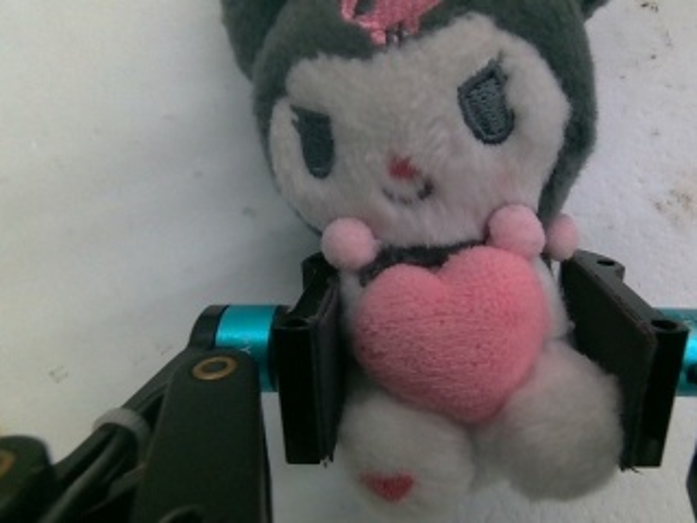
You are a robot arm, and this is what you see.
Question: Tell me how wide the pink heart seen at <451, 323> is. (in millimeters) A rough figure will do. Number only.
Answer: 24

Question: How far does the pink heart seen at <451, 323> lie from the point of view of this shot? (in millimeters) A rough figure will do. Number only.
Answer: 61

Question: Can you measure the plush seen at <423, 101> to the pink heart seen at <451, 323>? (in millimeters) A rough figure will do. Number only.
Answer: 32

